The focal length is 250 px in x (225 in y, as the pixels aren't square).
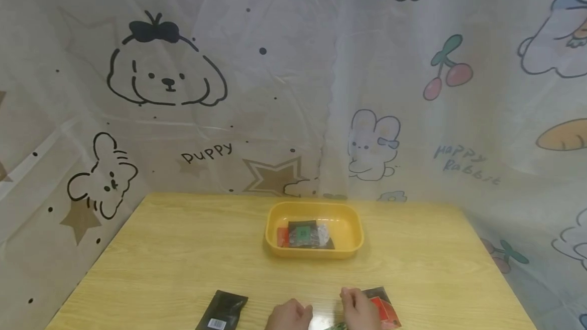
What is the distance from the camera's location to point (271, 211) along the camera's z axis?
671 mm

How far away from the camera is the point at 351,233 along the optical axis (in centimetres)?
67.7

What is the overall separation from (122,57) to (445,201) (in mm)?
926

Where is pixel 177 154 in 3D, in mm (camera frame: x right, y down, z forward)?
(-309, -31, 683)

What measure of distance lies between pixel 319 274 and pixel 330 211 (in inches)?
7.44

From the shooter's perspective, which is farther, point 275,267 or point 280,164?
point 280,164

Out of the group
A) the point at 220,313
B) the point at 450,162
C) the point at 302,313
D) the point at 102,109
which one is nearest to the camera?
the point at 302,313

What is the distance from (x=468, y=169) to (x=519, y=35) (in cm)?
38.3

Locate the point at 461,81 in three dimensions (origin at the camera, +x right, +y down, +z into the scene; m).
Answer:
(0.355, -0.195, 0.519)

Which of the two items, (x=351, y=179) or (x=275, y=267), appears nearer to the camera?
(x=275, y=267)

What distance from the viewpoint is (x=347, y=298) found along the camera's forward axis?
46.9 cm

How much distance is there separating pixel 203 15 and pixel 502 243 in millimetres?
956

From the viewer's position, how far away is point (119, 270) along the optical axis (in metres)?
0.609

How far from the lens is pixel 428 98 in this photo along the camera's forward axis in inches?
20.48

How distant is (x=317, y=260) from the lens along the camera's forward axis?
24.74 inches

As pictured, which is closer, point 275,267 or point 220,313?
point 220,313

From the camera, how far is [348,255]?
64.0 centimetres

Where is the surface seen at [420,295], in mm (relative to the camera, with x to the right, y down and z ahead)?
(295, 335, 560)

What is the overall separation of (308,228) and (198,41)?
543mm

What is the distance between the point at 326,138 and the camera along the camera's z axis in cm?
62.3

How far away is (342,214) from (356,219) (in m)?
0.040

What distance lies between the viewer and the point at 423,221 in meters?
0.742

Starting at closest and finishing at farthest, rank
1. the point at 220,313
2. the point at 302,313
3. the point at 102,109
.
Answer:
the point at 302,313, the point at 220,313, the point at 102,109
